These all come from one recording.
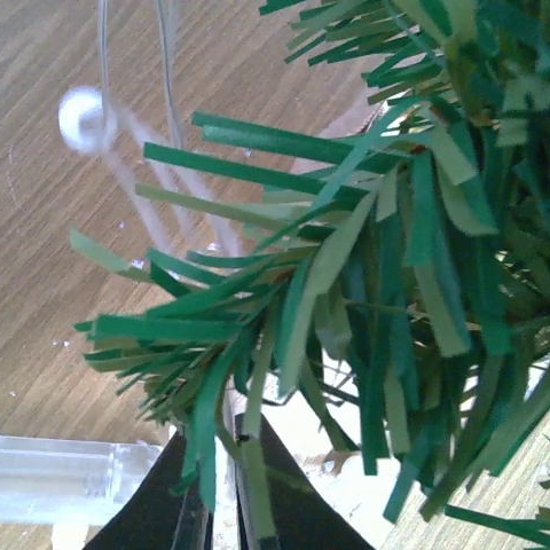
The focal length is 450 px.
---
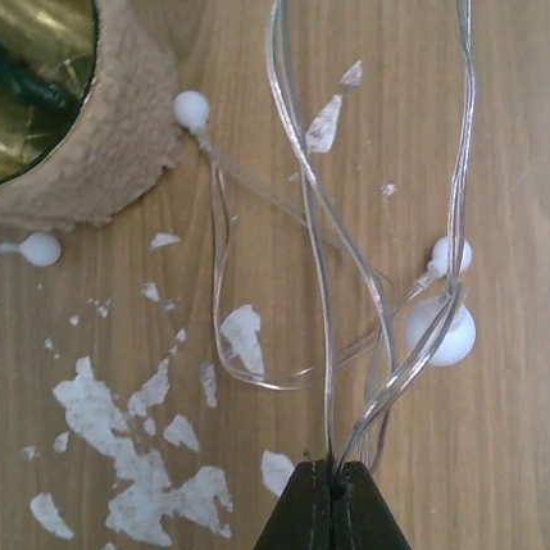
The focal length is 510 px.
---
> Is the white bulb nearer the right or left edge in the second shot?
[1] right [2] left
[2]
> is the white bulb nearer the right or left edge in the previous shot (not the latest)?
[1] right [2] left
[2]
